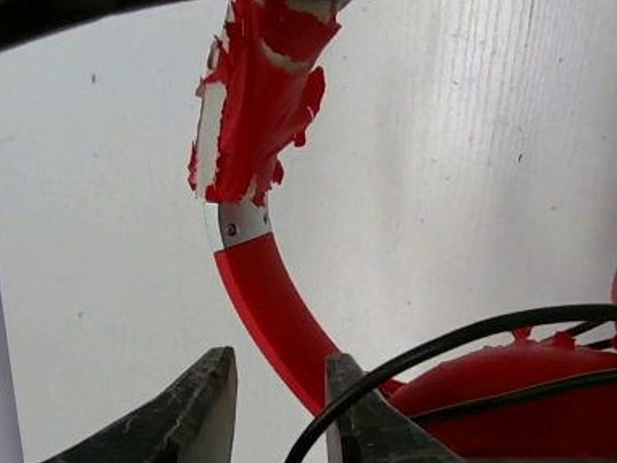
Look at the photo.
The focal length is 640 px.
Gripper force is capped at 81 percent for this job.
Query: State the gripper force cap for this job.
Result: The gripper force is capped at 81 percent.
Query: how far left-right is the point at (556, 400) relative to the hand
Result: right 5.7 cm
Query: gap between jaw tips and the headband at (265, 305)?
Result: ~3.4 cm
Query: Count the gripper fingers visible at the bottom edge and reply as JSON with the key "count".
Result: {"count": 2}
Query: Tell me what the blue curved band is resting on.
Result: The band is red, on a white surface.
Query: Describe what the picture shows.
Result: A worn red headset with a peeling headband lies on a white surface, with black cables and dark gripper fingers in view.
